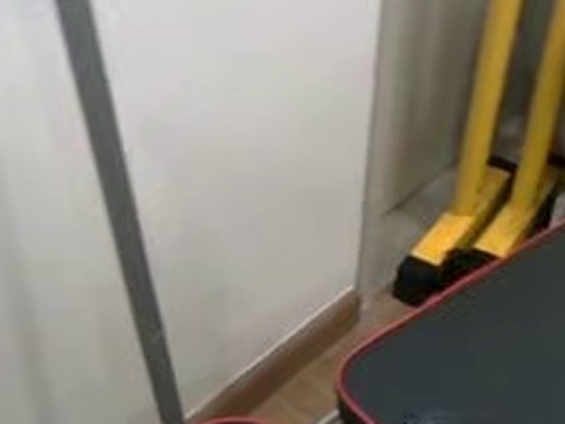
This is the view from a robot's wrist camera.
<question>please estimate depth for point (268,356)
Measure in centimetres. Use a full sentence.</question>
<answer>The depth of point (268,356) is 108.4 centimeters.</answer>
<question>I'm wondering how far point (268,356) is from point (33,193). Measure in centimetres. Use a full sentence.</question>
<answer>distance from point (33,193) to point (268,356) is roughly 46.4 centimeters</answer>
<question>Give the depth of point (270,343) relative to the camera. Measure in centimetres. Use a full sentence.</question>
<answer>Along the camera's viewing axis, point (270,343) is 108.3 centimeters out.</answer>
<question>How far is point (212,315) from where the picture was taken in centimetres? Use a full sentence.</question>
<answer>Point (212,315) is at a depth of 96.3 centimeters.</answer>
